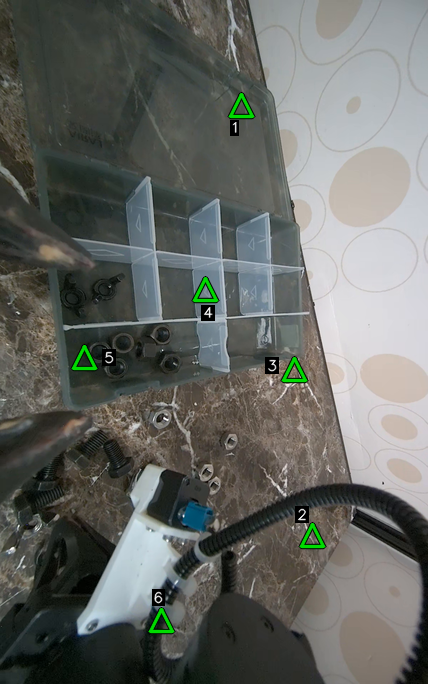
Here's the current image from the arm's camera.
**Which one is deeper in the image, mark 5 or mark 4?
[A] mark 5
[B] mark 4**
B

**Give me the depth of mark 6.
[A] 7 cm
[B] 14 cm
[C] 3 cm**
B

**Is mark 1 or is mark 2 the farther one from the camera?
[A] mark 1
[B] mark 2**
B

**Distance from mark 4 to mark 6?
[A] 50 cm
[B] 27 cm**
B

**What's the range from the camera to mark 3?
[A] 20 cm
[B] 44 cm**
B

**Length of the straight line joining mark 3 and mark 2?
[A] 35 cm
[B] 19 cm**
A

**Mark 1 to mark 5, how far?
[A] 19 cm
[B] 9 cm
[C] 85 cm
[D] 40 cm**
D

